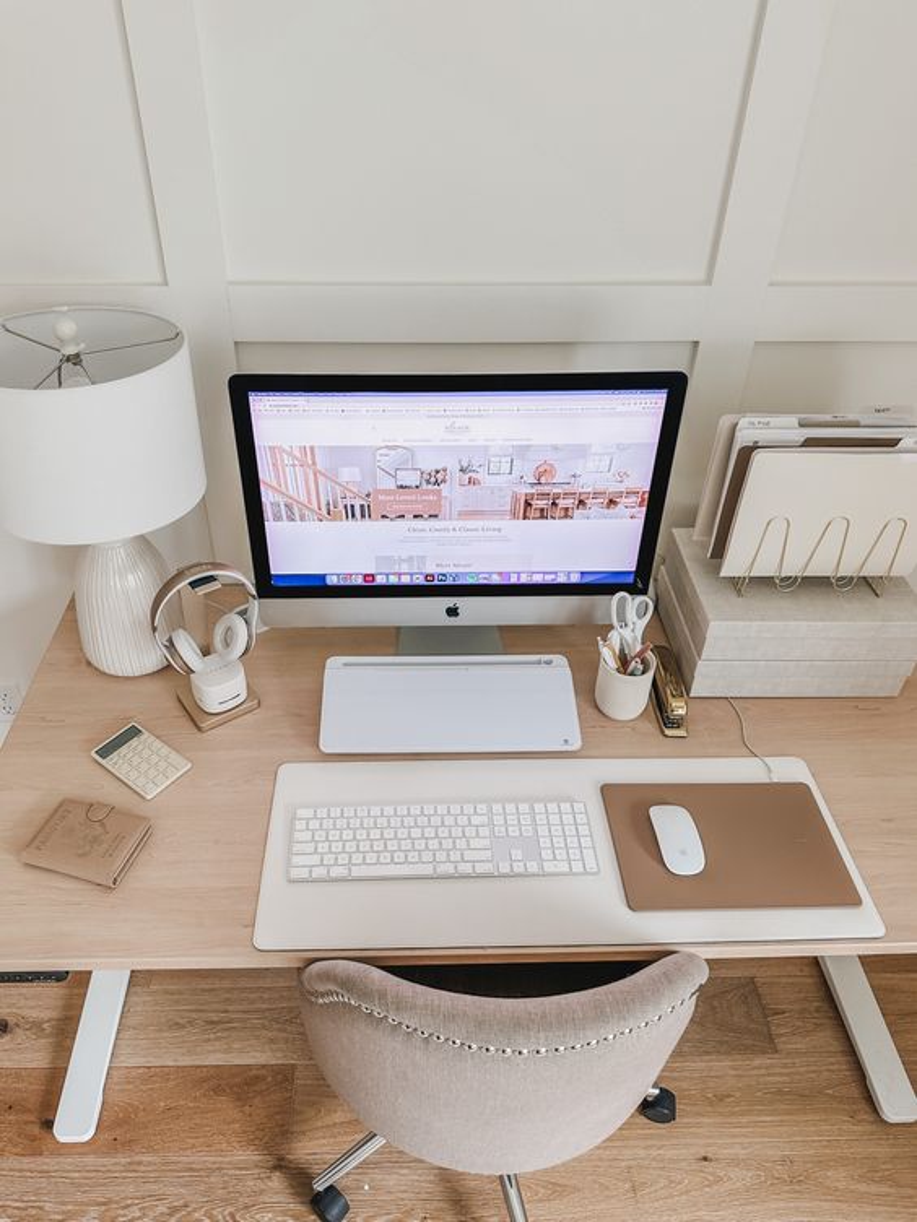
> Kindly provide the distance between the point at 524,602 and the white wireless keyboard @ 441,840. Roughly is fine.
Roughly 0.4 metres in a straight line.
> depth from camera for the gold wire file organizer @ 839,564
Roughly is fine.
I'd say 1.9 metres.
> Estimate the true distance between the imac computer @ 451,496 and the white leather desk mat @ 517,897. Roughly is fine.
0.6 metres or so.
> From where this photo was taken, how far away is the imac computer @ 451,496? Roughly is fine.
I'd say 1.8 metres.
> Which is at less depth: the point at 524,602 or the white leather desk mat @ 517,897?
I'd say the white leather desk mat @ 517,897.
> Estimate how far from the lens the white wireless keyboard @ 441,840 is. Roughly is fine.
The depth is 1.7 metres.
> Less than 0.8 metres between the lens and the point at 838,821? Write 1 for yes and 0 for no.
0
